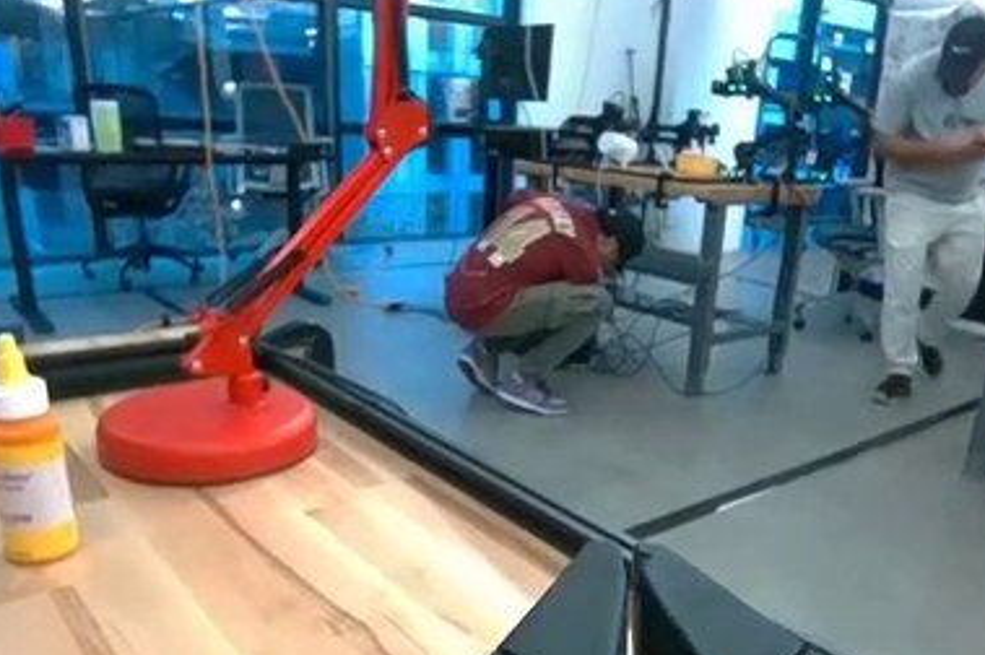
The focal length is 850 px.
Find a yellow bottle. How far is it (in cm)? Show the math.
Location: (22, 424)
Opposite edges: (2, 334), (46, 561)
Size in the image = sqrt((46 - 2)^2 + (561 - 334)^2) = 231 px
Physical size: about 12.0 cm
Depth = focal length * physical size / size in the image = 850 * 12.0 / 231 = 44.2 cm
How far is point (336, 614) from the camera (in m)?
0.42
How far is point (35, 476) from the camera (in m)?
0.43
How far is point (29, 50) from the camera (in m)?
3.44
